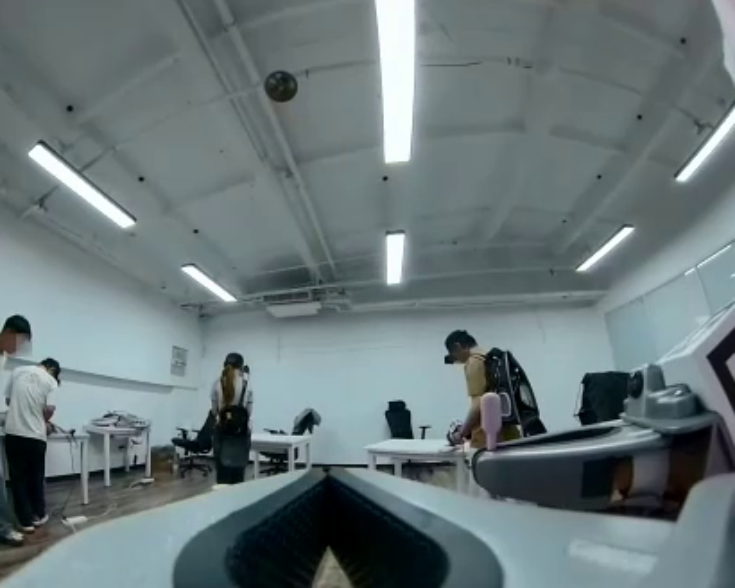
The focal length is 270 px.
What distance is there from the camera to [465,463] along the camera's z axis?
5.367 feet

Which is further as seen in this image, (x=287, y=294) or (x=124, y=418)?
(x=287, y=294)

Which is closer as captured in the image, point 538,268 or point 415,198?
point 415,198

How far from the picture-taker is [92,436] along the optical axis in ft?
6.628

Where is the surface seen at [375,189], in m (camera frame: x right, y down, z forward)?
(0.115, -1.240, 3.198)

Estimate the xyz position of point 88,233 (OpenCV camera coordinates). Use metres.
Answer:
(-3.379, -0.924, 2.323)

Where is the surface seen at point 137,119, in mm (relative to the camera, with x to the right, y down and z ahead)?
(-1844, -1606, 1648)

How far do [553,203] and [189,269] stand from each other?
198.29 inches

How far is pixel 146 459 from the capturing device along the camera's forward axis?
2.459m

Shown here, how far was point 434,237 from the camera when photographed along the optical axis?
166.63 inches

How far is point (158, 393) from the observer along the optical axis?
3394 millimetres

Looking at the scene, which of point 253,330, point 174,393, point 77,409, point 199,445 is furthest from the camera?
point 253,330

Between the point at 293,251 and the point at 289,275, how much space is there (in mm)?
719

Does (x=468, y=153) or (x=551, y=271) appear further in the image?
(x=551, y=271)

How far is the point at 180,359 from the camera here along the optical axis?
405.5 cm

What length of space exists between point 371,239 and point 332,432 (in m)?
3.171

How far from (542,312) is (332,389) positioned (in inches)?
161.55

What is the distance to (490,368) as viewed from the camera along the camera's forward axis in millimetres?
1856

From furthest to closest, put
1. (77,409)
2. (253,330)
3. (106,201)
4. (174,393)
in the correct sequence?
(253,330)
(174,393)
(77,409)
(106,201)

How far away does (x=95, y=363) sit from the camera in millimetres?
2350

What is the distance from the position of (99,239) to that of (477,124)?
4.569 m

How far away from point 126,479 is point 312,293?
3.944 m

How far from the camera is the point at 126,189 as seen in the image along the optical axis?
86.23 inches
